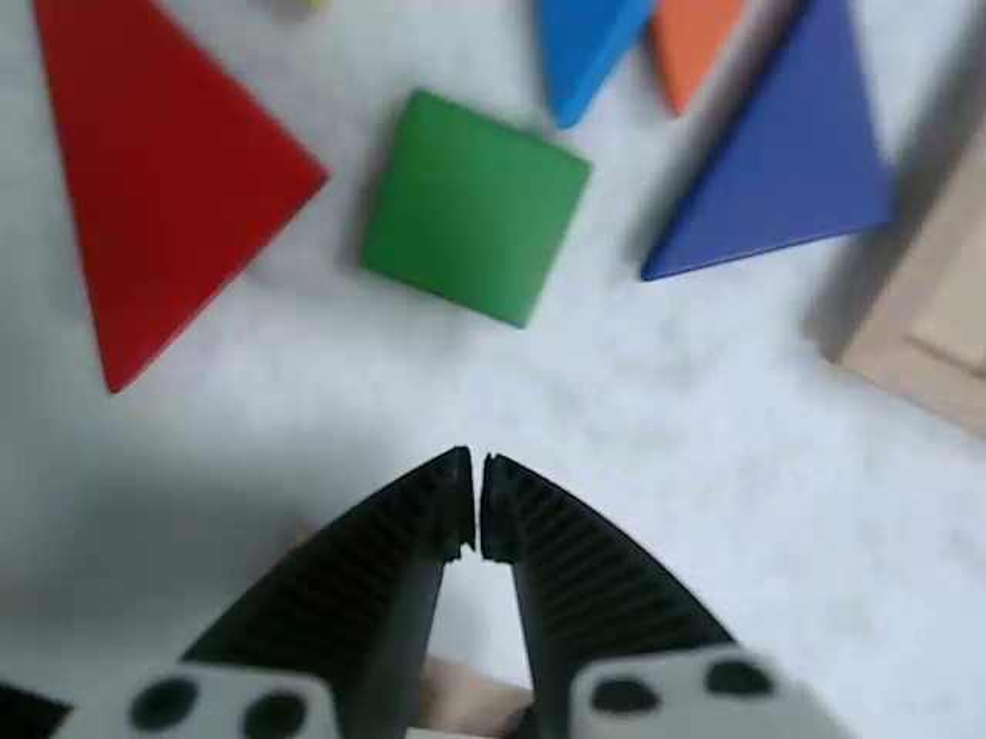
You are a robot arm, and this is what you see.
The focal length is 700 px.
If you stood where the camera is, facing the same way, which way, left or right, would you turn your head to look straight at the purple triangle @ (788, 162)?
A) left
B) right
B)

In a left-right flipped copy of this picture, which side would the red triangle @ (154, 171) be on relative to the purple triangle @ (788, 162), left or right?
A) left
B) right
B)

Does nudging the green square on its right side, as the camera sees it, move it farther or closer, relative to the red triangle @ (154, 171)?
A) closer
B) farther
A)

